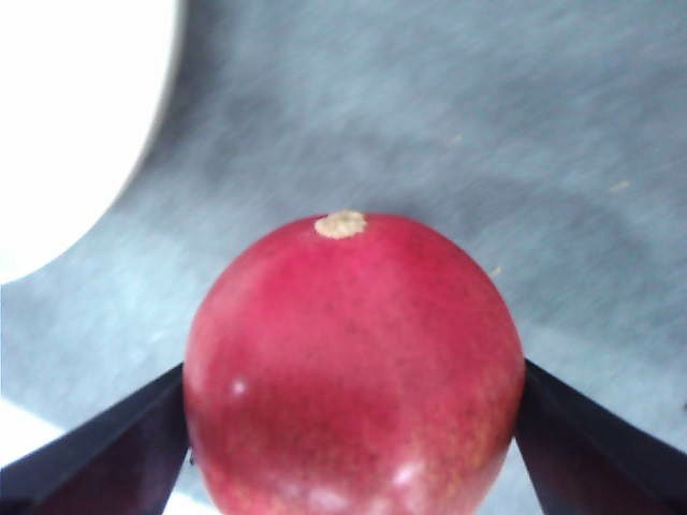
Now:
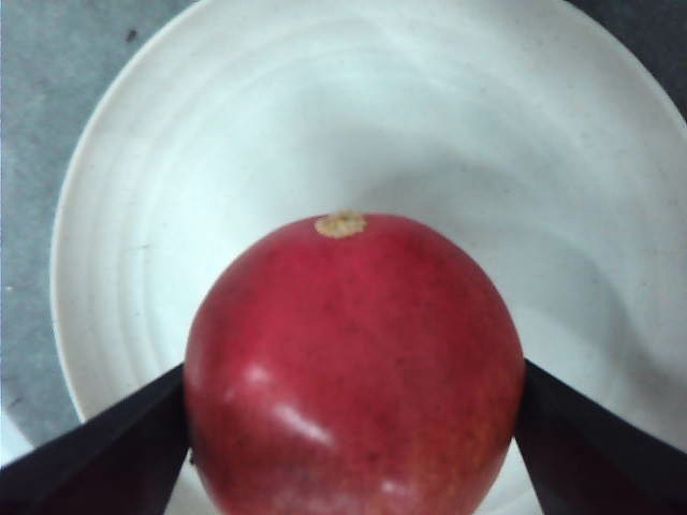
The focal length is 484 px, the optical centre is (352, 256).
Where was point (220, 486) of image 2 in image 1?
on the gripper
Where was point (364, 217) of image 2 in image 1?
moved
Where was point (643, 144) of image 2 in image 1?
out of view
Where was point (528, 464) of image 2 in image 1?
on the gripper
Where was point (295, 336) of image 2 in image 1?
moved
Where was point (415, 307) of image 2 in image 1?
moved
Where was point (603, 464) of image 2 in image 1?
on the gripper
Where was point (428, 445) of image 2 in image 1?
moved
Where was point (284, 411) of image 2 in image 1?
moved
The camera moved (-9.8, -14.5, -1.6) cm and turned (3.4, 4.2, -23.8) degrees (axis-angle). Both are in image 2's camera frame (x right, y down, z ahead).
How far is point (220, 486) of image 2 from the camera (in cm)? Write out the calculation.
Match in image 1: it moves with the camera, so can't triangulate
Depth by eye ≈ 8.8 cm
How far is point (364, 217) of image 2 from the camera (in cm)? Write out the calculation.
Match in image 1: it moved, so can't triangulate
Depth by eye ≈ 10.3 cm
